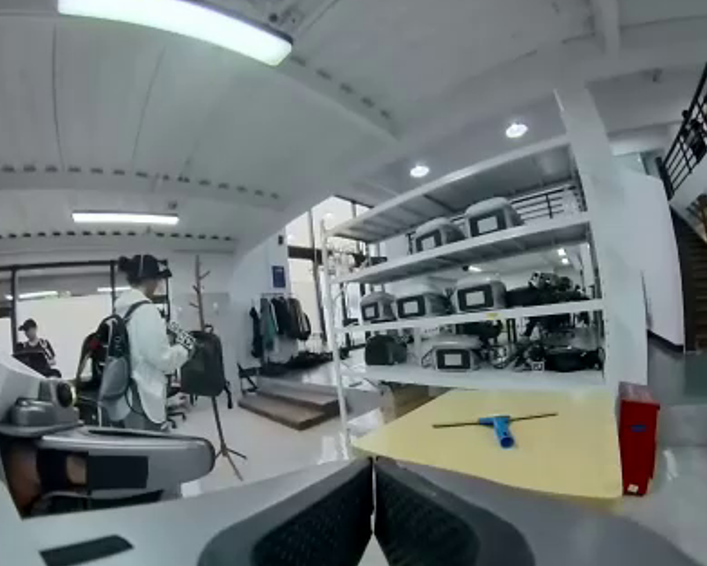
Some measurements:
### What's the distance to the squeegee at <499, 427> from the camera position? Tell me briefly.
52.3 cm.

### Distance of the point at <608, 472> relative to the squeegee at <499, 427>? Tell me briefly.
approx 26.6 cm

### how much farther is the point at <364, 396> compared to the point at <606, 507>
Tell me briefly.
By about 253.5 cm.

### If I'm looking through this camera, how far away is the point at <420, 295>? Answer in a sentence.
The camera is 180.0 cm from the point at <420, 295>.

### In this picture, how far from the camera is the point at <481, 188>? Answer in a sentence.
The point at <481, 188> sits about 173.2 cm away.

